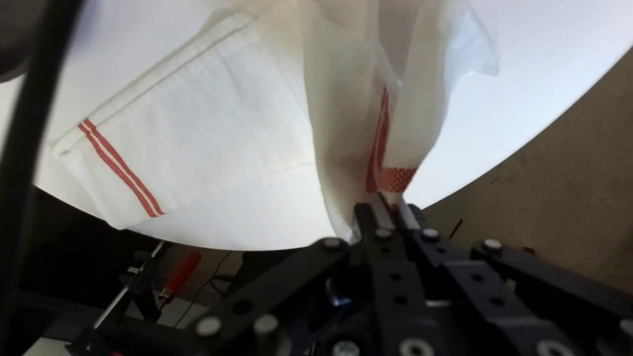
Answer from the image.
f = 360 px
**Question:** Can you tell how far point (143, 213) is from the camera?
A: 46.2 centimeters
B: 25.6 centimeters
C: 83.1 centimeters
D: 149.7 centimeters
**Answer:** A

**Question:** Can you tell how far point (290, 278) is from the camera?
A: 2.3 centimeters
B: 10.4 centimeters
C: 4.9 centimeters
**Answer:** B

**Question:** Can you tell how far point (66, 18) is from the camera?
A: 75.3 centimeters
B: 33.1 centimeters
C: 49.9 centimeters
D: 113.5 centimeters
**Answer:** B

**Question:** Can you tell how far point (299, 145) is from the camera?
A: 34.1 centimeters
B: 22.2 centimeters
**Answer:** A

**Question:** Can you tell how far point (184, 19) is from the camera?
A: 58.1 centimeters
B: 15.6 centimeters
C: 30.1 centimeters
D: 112.3 centimeters
**Answer:** C

**Question:** Can you tell how far point (258, 341) is from the camera?
A: 8.8 centimeters
B: 16.2 centimeters
C: 4.8 centimeters
**Answer:** A

**Question:** Range to point (231, 214)?
A: 83.7 centimeters
B: 41.9 centimeters
C: 21.0 centimeters
**Answer:** B

